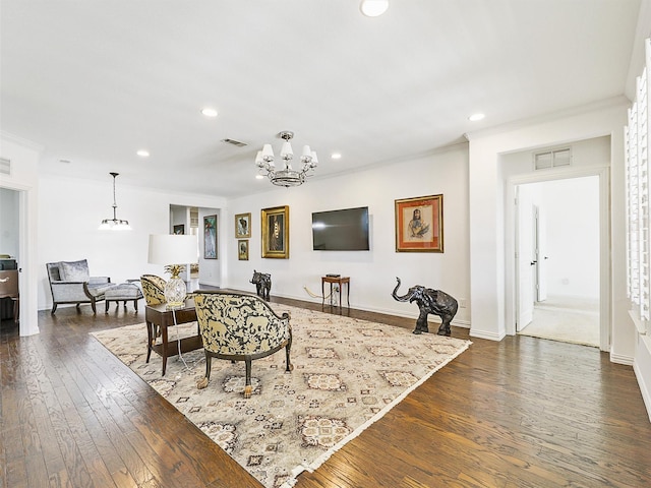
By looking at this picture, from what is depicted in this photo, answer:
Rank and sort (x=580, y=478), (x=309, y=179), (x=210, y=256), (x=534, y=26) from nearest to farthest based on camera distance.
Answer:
(x=580, y=478), (x=534, y=26), (x=309, y=179), (x=210, y=256)

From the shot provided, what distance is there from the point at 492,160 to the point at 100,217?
7706 mm

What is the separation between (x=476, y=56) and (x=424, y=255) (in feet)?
10.5

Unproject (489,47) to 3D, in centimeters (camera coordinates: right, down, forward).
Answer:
(123, -148, 229)

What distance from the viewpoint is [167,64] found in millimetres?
2430

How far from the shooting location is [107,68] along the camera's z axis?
247 cm

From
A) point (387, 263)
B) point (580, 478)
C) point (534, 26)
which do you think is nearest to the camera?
point (580, 478)

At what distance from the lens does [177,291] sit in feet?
10.3

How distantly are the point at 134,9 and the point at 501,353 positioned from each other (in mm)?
4489

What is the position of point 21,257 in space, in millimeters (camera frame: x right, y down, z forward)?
(-4285, 194, 4309)

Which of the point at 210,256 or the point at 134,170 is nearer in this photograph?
the point at 134,170

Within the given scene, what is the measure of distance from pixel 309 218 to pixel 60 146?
4.32 metres

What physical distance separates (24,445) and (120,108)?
2970 mm

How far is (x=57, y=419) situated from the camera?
2236mm

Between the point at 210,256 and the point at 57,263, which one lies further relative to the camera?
the point at 210,256

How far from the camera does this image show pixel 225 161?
5.20 metres

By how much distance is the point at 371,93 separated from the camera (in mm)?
2967

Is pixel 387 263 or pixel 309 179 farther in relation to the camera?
pixel 309 179

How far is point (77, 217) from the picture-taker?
6457 millimetres

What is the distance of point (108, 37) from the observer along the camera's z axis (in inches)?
82.7

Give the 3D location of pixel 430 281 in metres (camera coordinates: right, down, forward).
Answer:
(1.73, 0.61, 5.02)

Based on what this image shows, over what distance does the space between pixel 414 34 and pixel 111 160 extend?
16.7 feet

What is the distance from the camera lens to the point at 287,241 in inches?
287
